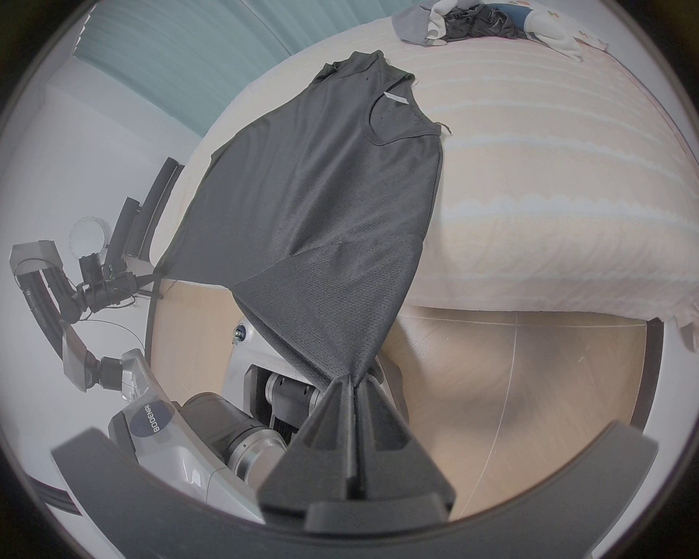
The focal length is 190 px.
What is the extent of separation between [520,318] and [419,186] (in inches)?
19.64

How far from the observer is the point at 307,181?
21.8 cm

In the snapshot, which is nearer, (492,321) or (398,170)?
(398,170)

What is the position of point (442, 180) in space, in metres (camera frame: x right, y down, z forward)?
(0.082, -0.086, 0.144)

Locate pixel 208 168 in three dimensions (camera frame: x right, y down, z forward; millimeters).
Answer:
(-418, -329, 432)

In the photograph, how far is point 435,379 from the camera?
44.6 centimetres

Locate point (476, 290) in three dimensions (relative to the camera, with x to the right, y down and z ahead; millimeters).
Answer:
(146, 14, 192)

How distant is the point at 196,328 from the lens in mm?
1073

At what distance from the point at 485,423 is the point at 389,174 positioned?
60.9cm

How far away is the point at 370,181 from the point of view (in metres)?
0.184

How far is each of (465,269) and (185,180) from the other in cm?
106.2

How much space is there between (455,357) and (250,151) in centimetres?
70.6

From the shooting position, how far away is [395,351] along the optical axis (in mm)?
515

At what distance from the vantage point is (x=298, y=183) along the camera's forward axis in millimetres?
225

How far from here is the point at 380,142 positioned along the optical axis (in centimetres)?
18.5

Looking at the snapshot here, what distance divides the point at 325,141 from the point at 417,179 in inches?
5.92

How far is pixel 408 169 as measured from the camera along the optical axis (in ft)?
0.529

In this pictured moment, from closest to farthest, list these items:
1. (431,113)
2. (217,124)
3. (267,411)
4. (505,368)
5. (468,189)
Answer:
(468,189)
(431,113)
(505,368)
(267,411)
(217,124)

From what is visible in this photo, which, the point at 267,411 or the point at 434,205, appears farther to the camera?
the point at 267,411

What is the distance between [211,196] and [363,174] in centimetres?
40.1

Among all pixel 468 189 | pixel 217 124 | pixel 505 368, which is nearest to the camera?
pixel 468 189

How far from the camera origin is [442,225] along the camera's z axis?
14.4 cm

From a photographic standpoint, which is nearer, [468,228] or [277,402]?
[468,228]
